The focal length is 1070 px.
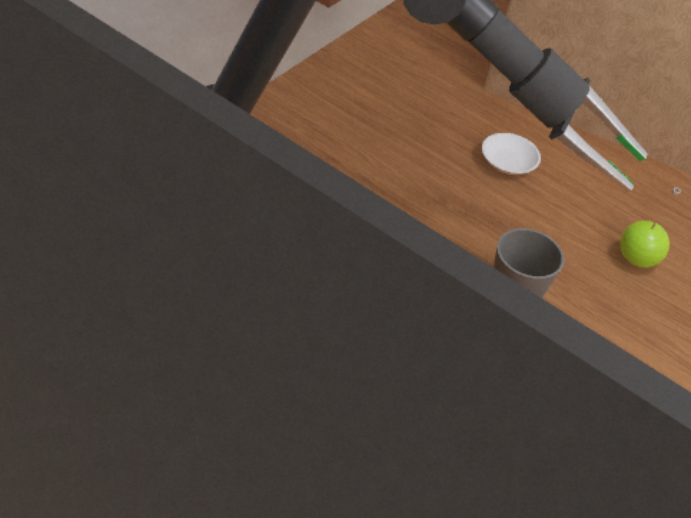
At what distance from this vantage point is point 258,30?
1128mm

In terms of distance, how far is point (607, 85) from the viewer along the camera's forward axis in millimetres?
1492

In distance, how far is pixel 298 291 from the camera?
2.030 ft

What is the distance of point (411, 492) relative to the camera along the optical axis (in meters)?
0.658

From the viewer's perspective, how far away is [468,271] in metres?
0.536

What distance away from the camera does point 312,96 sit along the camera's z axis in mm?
1517

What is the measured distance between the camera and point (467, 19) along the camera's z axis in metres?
1.161

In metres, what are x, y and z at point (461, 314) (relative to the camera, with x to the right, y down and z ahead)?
(0.058, 0.028, 0.542)

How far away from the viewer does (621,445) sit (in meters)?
0.521

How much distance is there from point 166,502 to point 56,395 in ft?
0.439

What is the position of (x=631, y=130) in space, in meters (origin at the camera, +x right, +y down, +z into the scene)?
(0.403, -0.180, 1.521)

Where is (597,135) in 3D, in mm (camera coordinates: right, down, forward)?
(361, -178, 1550)

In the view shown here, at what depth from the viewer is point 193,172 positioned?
0.620m
